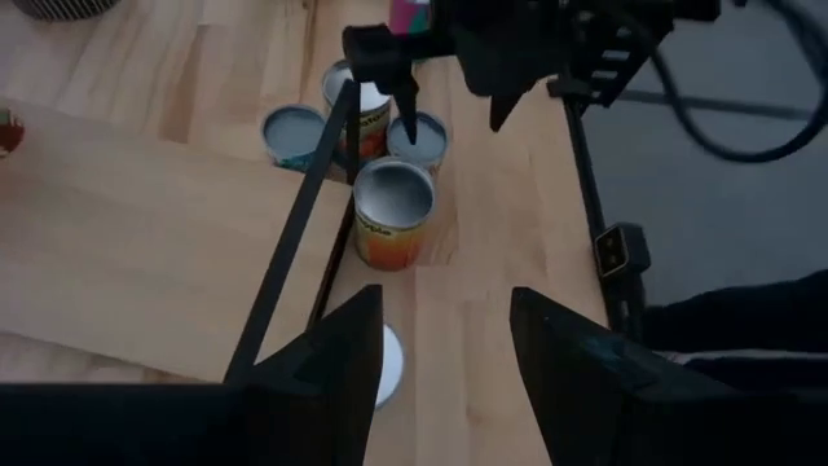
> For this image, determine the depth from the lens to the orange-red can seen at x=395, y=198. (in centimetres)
approx. 34.7 cm
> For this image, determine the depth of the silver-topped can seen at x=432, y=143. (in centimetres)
approx. 43.3 cm
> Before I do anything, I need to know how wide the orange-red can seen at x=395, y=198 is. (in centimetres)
approx. 6.1 cm
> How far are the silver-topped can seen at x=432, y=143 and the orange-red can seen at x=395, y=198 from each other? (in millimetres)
approx. 113 mm
